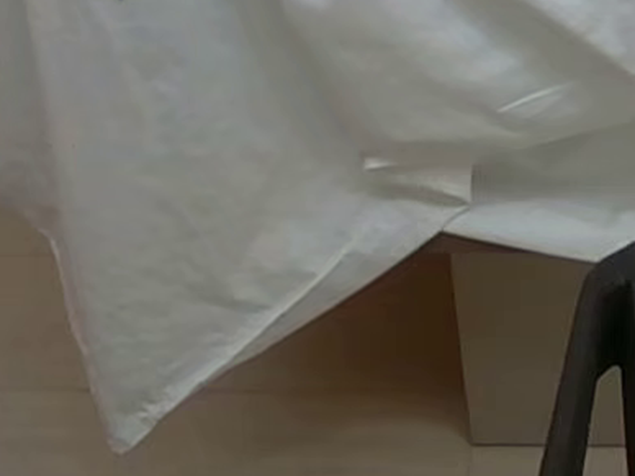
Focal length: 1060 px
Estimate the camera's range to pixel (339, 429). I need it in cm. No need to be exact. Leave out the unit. 94
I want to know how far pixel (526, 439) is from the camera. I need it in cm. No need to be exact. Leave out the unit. 88
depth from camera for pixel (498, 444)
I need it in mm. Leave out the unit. 896
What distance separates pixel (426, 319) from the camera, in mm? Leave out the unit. 1029
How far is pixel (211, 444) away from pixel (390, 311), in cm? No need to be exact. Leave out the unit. 21
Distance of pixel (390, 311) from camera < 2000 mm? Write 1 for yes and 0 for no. 1
